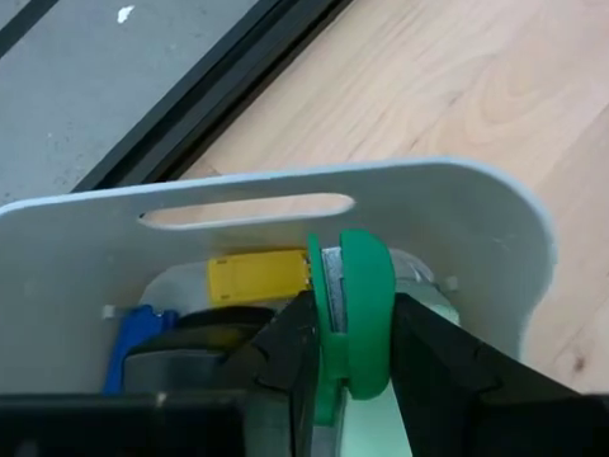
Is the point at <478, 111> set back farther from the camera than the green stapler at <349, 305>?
yes
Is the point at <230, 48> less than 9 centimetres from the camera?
no
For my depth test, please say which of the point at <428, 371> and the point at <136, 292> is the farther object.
the point at <136, 292>
